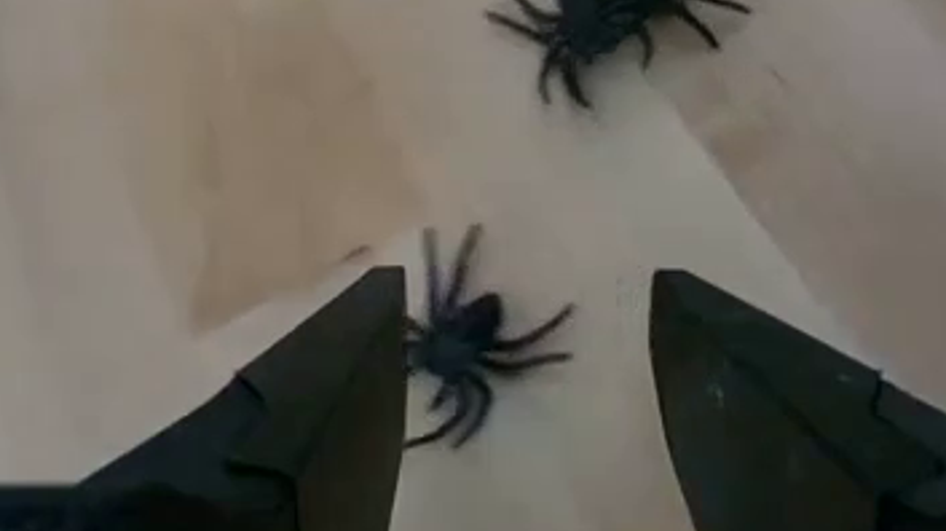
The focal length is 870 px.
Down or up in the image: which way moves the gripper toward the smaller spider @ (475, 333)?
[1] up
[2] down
2
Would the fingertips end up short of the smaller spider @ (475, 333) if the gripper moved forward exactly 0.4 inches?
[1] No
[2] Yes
2
